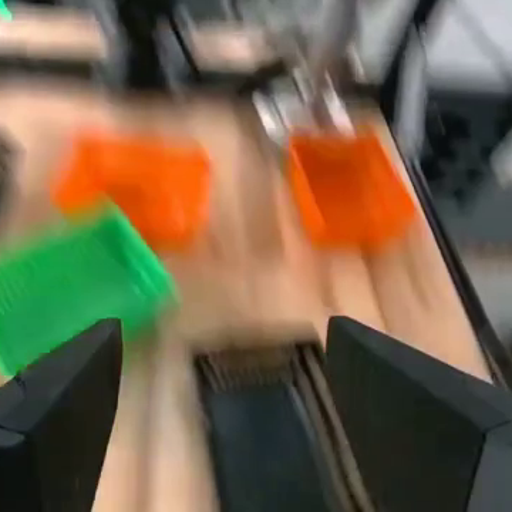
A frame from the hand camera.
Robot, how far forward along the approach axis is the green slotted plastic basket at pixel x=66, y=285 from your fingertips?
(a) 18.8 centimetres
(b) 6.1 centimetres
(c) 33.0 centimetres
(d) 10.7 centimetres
(c)
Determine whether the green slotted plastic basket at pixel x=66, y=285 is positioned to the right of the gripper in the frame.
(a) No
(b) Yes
(a)
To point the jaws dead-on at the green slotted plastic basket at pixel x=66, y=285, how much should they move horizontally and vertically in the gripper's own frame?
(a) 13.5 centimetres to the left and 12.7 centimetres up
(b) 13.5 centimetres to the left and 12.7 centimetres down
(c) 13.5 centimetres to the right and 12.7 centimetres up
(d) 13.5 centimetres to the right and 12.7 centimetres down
(b)
